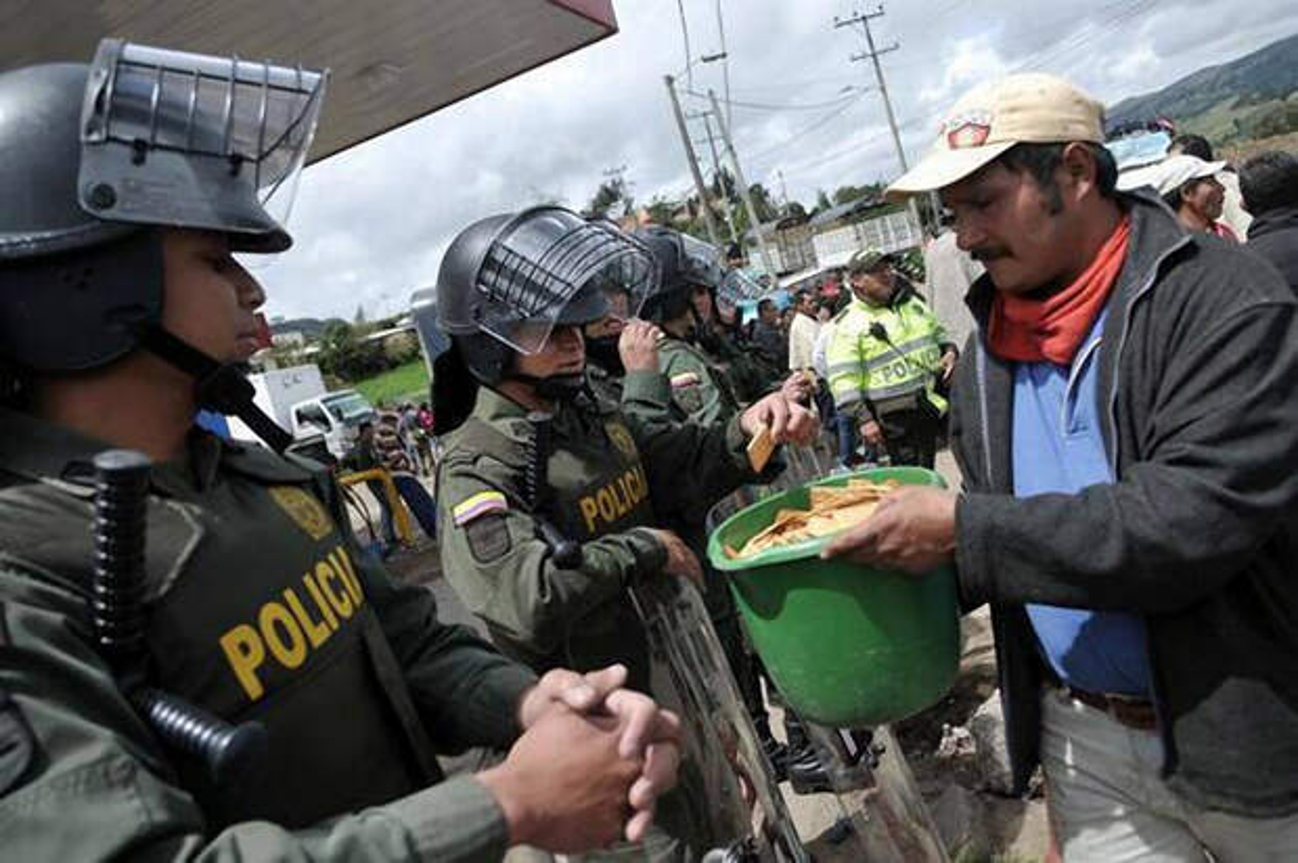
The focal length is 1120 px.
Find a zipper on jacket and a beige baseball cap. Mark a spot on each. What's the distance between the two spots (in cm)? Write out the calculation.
Zipper on jacket: pixel (1112, 463), depth: about 130.7 cm
Beige baseball cap: pixel (1001, 128), depth: about 135.0 cm
Offset in the image plane: about 41.8 cm
Depth offset = 135.0 - 130.7 = 4.3 cm
Distance = sqrt(offset in the image plane^2 + depth offset^2) = sqrt(41.8^2 + 4.3^2) = 42.0 cm
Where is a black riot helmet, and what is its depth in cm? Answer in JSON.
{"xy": [532, 285], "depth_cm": 178.8}
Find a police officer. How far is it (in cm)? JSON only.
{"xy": [568, 447], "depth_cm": 182.2}
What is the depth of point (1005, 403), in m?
1.46
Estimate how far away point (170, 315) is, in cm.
112.9
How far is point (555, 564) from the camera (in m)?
1.56
